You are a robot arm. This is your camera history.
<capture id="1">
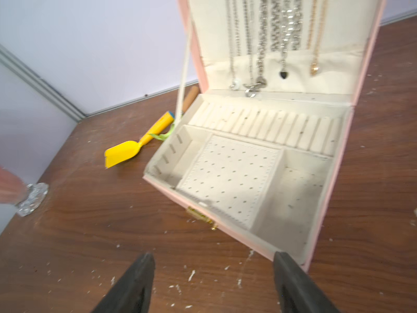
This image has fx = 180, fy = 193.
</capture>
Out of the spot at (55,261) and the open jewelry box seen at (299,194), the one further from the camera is the spot at (55,261).
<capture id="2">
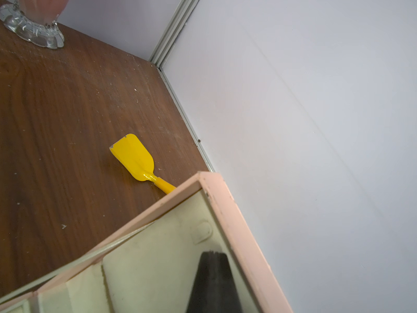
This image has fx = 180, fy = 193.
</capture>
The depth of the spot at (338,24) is 379 mm.
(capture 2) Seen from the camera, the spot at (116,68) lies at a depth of 522 mm.
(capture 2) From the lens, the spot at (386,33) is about 342 mm away.
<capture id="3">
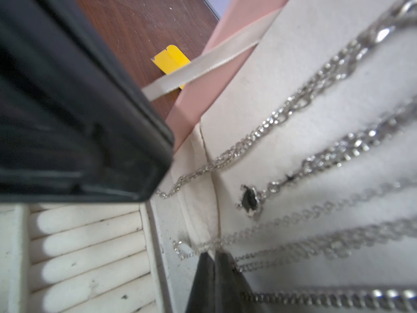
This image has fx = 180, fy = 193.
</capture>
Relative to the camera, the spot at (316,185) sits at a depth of 71 mm.
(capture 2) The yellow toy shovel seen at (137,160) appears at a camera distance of 358 mm.
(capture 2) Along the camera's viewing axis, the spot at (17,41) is 333 mm out.
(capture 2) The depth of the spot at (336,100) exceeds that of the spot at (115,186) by 60 mm.
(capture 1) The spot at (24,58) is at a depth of 573 mm.
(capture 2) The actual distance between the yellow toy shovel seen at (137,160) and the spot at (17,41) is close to 312 mm.
